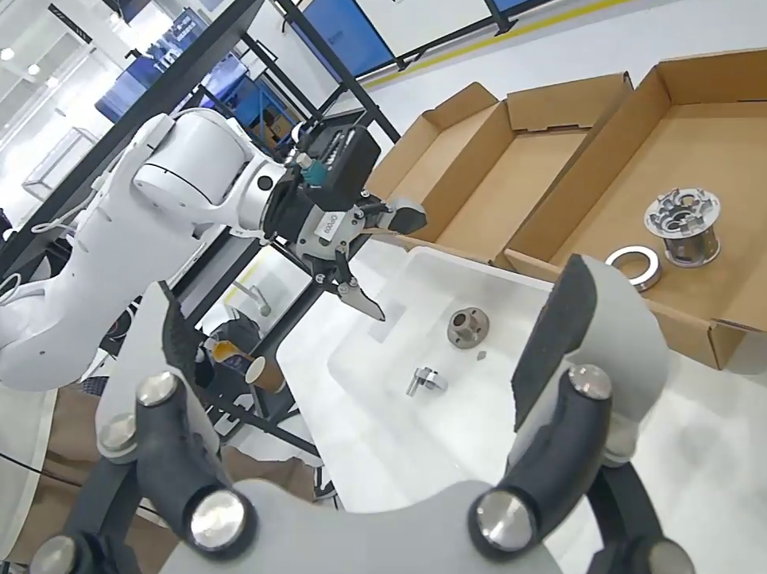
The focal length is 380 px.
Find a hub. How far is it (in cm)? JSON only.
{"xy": [468, 325], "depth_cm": 45.4}
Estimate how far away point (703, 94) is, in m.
0.439
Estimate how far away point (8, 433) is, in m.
0.601
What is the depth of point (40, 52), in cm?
389.4
